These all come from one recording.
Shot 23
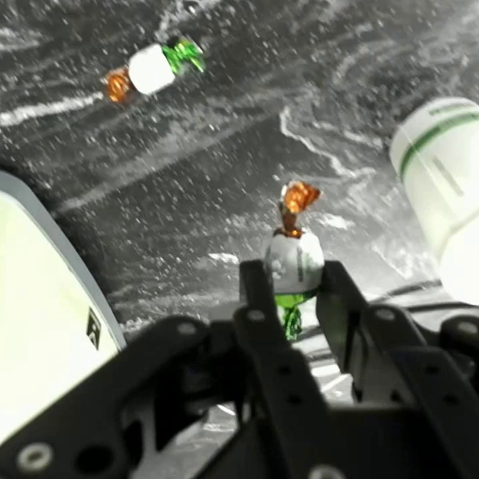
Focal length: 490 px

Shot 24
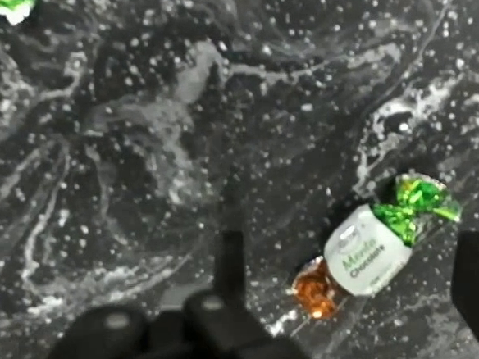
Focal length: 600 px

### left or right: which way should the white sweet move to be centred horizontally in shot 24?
left

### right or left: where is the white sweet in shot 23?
left

